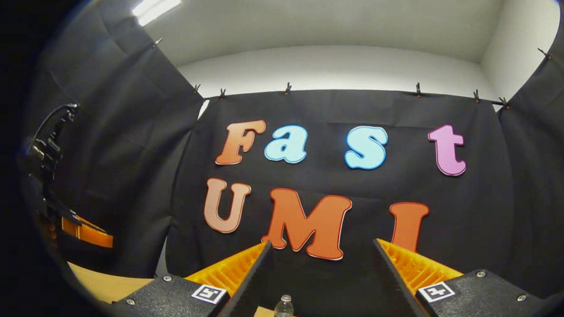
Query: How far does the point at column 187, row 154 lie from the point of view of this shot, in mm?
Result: 1129 millimetres
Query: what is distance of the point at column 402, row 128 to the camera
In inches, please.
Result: 29.3 inches
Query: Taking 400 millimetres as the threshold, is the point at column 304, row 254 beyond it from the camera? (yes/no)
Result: yes
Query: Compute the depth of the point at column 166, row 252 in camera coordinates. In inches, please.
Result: 36.1 inches
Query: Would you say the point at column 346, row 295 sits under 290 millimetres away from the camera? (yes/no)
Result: no
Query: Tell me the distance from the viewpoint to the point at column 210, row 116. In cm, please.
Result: 121.8 centimetres
